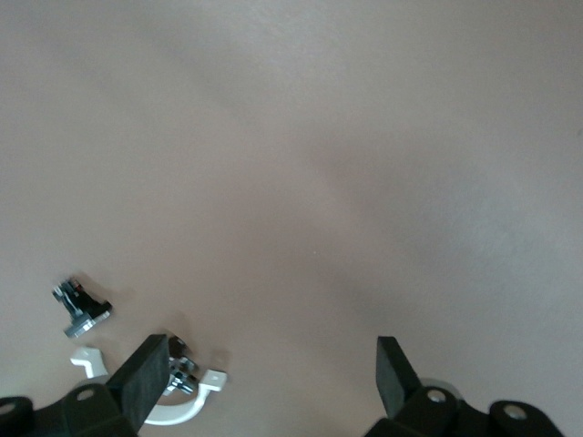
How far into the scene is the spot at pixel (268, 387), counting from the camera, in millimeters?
about 453 mm
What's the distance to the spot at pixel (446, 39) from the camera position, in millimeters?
about 296 mm
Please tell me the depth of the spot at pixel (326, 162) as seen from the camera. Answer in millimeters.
about 344 mm
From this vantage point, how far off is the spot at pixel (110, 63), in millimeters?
about 334 mm
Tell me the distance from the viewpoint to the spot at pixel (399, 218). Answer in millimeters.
about 355 mm
